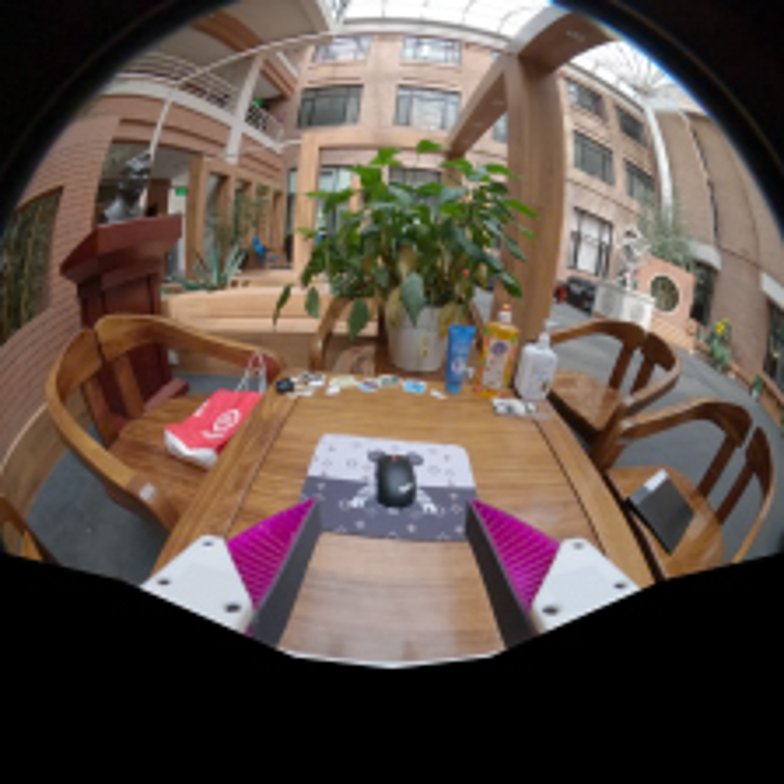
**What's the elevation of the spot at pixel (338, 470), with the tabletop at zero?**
Its height is 0.0 inches.

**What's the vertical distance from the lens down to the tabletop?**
The camera is at 13.0 inches.

